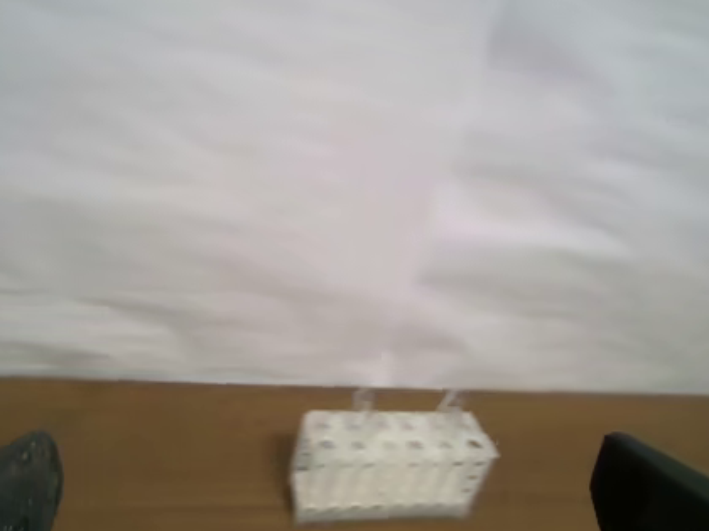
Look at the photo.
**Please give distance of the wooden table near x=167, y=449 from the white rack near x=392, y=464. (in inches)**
9.1

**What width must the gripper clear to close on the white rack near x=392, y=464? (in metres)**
0.099

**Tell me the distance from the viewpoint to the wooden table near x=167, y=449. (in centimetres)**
55.8

